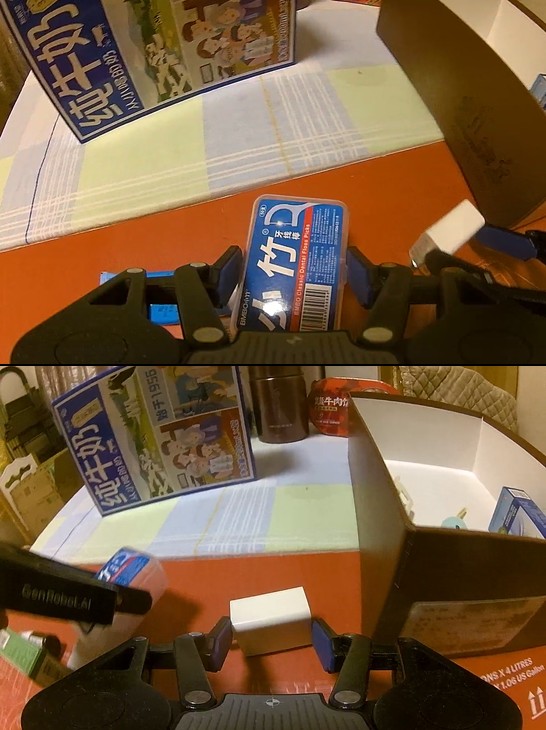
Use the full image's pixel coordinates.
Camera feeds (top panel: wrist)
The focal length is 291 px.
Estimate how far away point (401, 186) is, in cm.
24.7
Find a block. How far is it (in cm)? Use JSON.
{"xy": [453, 234], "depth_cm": 17.2}
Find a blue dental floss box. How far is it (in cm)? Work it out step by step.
Position in the image: (297, 265)
Edges: (245, 261), (343, 270)
Apparent span = sqrt((343 - 245)**2 + (270 - 261)**2) = 98 px
Real span ~ 4.9 cm
Distance = focal length * real span / apparent span = 291 * 4.9 / 98 = 14.6 cm
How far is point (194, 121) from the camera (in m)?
0.284
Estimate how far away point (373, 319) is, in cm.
6.7
